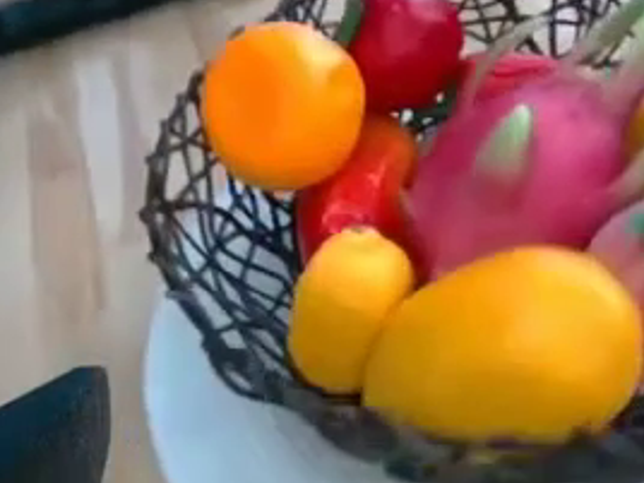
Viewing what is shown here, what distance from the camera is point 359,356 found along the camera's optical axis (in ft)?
0.988

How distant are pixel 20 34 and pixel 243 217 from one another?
330 mm

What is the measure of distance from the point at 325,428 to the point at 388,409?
32 millimetres

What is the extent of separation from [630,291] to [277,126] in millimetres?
156

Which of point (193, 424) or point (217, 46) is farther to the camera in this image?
point (217, 46)

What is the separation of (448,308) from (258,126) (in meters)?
0.121

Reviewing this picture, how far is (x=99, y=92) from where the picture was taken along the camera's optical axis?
58.8cm

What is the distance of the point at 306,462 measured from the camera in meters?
0.337

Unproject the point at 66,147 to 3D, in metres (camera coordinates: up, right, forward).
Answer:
(0.064, -0.177, 0.549)

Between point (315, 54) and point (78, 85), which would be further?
point (78, 85)

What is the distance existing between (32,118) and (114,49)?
0.091 m

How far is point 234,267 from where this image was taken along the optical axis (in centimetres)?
43.0

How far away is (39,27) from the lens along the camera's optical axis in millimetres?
652

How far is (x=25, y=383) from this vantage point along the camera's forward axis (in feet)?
1.331

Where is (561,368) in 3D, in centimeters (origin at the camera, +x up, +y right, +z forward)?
(-4.1, 7.6, 24.9)

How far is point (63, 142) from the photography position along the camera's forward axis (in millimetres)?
552

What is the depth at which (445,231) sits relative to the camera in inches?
12.53

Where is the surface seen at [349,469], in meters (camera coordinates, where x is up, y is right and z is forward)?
(-0.097, 0.012, 0.331)

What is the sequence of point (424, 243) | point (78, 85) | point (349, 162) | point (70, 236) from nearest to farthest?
point (424, 243), point (349, 162), point (70, 236), point (78, 85)

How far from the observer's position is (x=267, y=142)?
340 millimetres

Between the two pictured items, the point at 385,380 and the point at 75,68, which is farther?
the point at 75,68

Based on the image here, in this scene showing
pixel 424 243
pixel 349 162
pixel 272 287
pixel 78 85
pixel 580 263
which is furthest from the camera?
pixel 78 85

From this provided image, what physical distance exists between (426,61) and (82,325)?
0.228 metres
